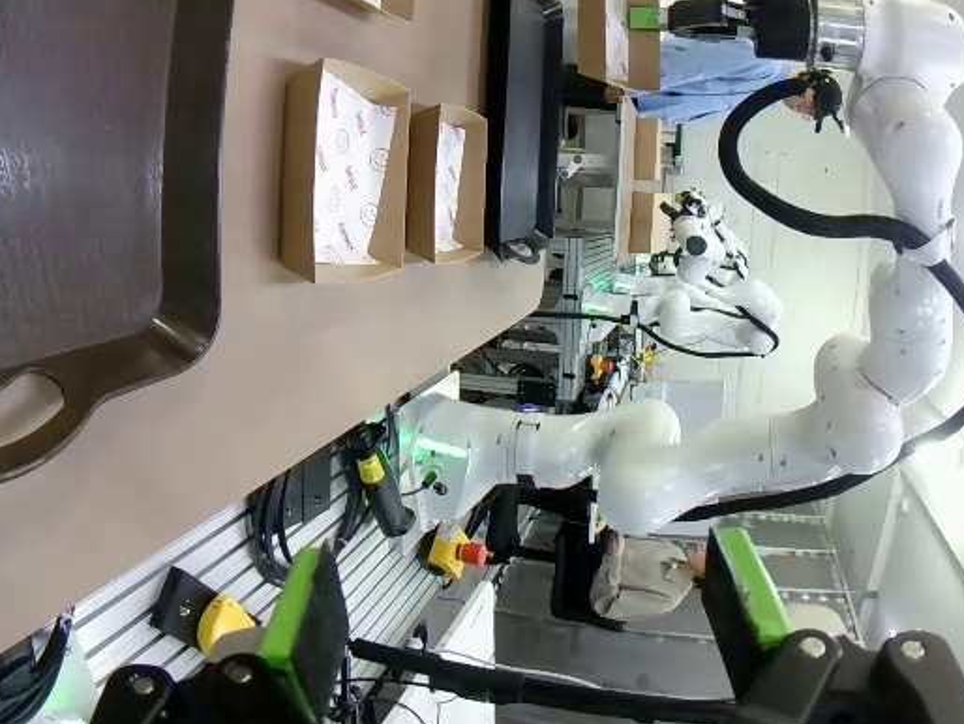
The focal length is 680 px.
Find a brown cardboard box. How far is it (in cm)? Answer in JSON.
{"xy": [469, 117], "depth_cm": 67.6}
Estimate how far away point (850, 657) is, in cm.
9.2
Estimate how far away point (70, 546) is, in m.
0.251
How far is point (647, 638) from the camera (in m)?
3.913
